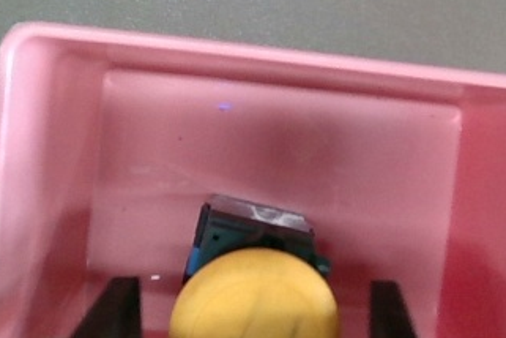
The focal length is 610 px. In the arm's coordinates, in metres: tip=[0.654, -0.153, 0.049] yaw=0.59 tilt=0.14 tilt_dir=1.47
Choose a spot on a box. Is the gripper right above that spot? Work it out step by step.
Box: pixel (44, 182)
Where the gripper would land: (258, 311)
Error right in the picture ≈ -0.056 m
Error up in the picture ≈ 0.036 m
Picture right, in the arm's axes = (cos(yaw), sin(yaw)) = (cos(0.59), sin(0.59)) = (0.831, 0.556)
Picture up, in the arm's axes = (-sin(yaw), cos(yaw)) = (-0.556, 0.831)
Move = error right × picture right + error up × picture up = -0.056 × (0.831, 0.556) + 0.036 × (-0.556, 0.831) = (-0.067, -0.001) m
New position = tip + move = (0.654, -0.153) + (-0.067, -0.001) = (0.587, -0.154) m
Distance to move = √((-0.067)² + (-0.001)²) = 0.067 m
Lined up (within 0.02 m)? 0.067 ≥ 0.02, so no
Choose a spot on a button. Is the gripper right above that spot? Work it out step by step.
Button: pixel (254, 335)
Where the gripper would land: (258, 311)
Error right in the picture ≈ -0.002 m
Error up in the picture ≈ 0.006 m (measured parallel to the ground, though from here the point appears below the landing spot)
Picture right, in the arm's axes = (cos(yaw), sin(yaw)) = (cos(0.59), sin(0.59)) = (0.831, 0.556)
Picture up, in the arm's axes = (-sin(yaw), cos(yaw)) = (-0.556, 0.831)
Move = error right × picture right + error up × picture up = -0.002 × (0.831, 0.556) + 0.006 × (-0.556, 0.831) = (-0.005, 0.004) m
New position = tip + move = (0.654, -0.153) + (-0.005, 0.004) = (0.649, -0.149) m
Distance to move = √((-0.005)² + 0.004²) = 0.006 m
Lined up (within 0.02 m)? 0.006 < 0.02, so yes
